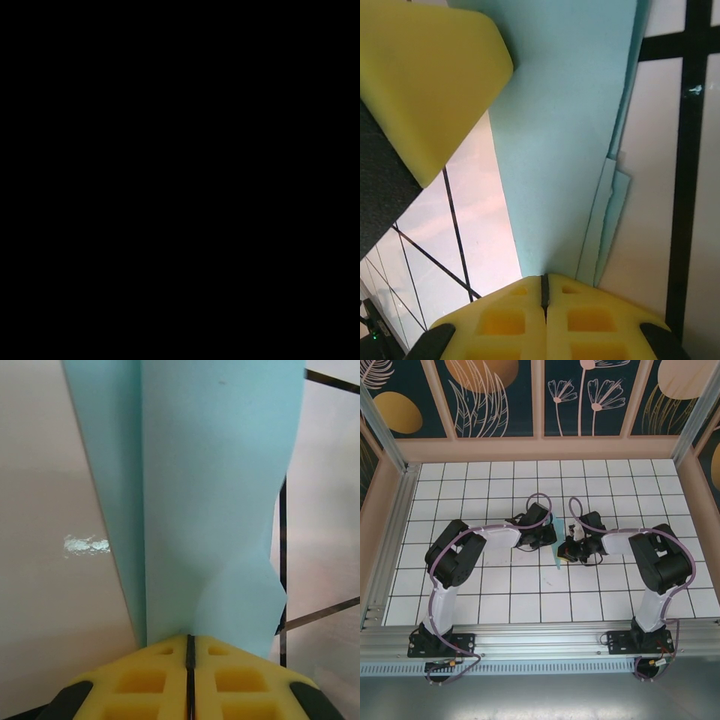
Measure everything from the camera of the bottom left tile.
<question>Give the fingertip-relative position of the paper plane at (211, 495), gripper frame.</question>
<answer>To land the fingertips on the paper plane at (211, 495), translate the gripper 0.6 cm right, 4.4 cm up and 2.2 cm forward.</answer>
